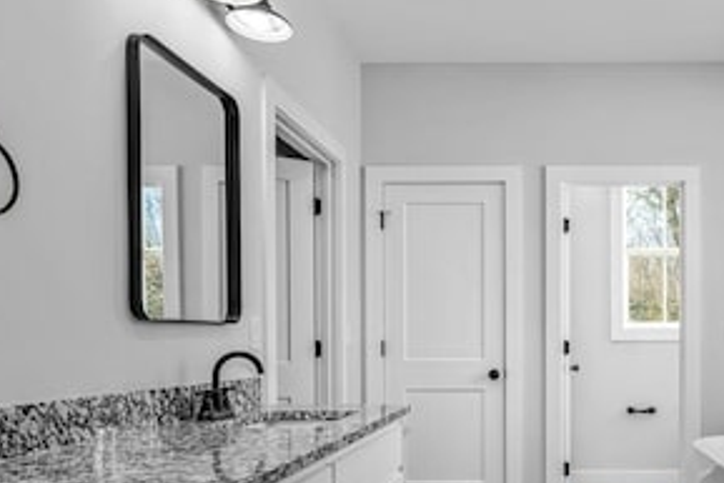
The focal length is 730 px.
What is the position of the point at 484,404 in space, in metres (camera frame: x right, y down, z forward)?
(0.71, 0.94, 4.11)

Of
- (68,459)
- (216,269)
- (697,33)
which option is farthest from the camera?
(697,33)

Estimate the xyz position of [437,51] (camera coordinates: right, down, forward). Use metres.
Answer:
(0.45, -1.04, 4.28)

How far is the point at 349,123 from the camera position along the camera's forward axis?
13.9ft

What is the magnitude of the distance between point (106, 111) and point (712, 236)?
10.8 ft

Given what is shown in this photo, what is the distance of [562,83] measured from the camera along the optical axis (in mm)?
4268

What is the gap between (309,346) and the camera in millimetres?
3796

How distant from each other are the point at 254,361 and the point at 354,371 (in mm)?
1756

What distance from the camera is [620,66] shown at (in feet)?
13.8

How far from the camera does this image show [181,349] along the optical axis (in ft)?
7.44

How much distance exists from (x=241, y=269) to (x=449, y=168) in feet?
6.25

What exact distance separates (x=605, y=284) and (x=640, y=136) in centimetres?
146

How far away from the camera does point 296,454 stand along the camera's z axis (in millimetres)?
1440

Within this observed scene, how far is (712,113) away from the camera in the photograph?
13.4ft

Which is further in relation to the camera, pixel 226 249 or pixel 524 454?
pixel 524 454

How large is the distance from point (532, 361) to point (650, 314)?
1.62m

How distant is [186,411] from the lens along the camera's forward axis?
7.33 feet

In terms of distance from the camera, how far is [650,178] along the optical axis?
4.11m

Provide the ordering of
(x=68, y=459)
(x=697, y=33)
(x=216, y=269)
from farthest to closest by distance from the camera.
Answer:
(x=697, y=33)
(x=216, y=269)
(x=68, y=459)

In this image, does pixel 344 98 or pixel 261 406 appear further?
pixel 344 98

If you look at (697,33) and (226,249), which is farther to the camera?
(697,33)

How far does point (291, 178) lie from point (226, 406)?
1884 mm

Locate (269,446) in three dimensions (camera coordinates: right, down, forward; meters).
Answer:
(-0.19, 0.44, 1.59)
